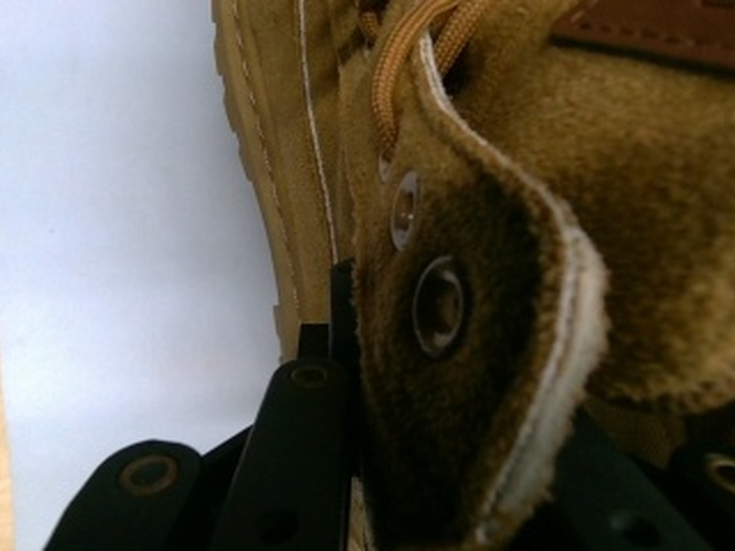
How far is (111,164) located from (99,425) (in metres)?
0.121

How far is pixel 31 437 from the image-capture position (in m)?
0.217

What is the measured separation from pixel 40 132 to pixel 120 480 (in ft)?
0.691

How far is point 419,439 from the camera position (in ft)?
0.215

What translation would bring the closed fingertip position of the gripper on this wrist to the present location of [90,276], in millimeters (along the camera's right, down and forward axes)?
(-130, -7, 107)

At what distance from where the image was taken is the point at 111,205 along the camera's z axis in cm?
22.1

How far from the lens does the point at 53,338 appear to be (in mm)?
218

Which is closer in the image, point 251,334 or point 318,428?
point 318,428

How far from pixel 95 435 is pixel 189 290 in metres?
0.080

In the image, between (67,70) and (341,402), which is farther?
(67,70)

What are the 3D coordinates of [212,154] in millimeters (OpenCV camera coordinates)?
(-74, -57, 232)

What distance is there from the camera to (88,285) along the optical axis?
221 mm

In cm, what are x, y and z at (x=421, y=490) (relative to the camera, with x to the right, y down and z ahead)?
(0.7, 2.8, 6.4)

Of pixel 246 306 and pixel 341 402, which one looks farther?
pixel 246 306

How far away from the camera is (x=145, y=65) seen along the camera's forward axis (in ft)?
0.730

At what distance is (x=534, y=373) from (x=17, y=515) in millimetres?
262

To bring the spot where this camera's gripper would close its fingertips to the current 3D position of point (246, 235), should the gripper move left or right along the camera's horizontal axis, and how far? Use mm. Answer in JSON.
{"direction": "left", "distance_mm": 62}

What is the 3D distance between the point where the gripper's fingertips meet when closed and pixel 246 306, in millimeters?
142

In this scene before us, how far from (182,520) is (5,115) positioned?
0.227 meters

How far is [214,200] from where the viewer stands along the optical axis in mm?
234

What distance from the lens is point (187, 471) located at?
0.062 meters

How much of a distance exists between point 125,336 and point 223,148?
0.100 metres

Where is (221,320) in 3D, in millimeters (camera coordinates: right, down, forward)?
(-71, 22, 238)

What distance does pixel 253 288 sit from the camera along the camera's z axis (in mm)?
241

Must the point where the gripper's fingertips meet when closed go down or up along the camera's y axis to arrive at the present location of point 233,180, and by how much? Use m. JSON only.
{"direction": "up", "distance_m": 0.053}
